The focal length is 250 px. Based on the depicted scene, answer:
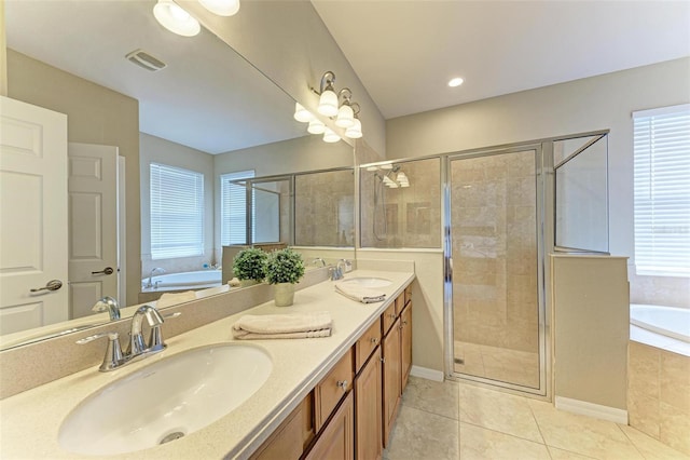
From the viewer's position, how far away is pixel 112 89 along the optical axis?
73cm

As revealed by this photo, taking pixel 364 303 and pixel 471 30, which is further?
pixel 471 30

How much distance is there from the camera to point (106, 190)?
28.1 inches

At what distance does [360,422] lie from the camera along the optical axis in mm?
992

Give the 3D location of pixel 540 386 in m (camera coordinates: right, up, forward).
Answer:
(1.47, -1.17, 1.87)

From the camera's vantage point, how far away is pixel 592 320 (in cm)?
165

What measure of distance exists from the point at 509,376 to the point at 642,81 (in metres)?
2.78

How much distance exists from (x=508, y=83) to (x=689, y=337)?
91.0 inches

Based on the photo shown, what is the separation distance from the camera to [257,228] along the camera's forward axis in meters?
1.30

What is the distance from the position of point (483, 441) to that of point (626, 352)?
1.08m

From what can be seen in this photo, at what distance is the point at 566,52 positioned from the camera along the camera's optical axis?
6.59 ft

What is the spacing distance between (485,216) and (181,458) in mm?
2755

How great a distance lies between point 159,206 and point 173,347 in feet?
1.53

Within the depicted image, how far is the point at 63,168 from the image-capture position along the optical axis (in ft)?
2.05

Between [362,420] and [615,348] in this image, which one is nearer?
[362,420]

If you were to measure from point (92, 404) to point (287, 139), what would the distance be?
1.35 meters

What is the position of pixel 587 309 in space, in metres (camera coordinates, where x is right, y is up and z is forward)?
(1.62, -0.53, 1.67)

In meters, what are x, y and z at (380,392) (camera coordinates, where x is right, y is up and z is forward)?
(0.17, -0.80, 1.23)

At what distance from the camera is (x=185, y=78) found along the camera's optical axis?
94cm

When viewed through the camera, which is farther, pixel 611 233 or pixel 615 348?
pixel 611 233

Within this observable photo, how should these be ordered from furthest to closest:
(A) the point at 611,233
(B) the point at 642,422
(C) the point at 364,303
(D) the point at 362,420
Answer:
(A) the point at 611,233 → (B) the point at 642,422 → (C) the point at 364,303 → (D) the point at 362,420

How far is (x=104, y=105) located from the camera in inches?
27.7

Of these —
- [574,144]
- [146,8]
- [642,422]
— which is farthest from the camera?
[574,144]
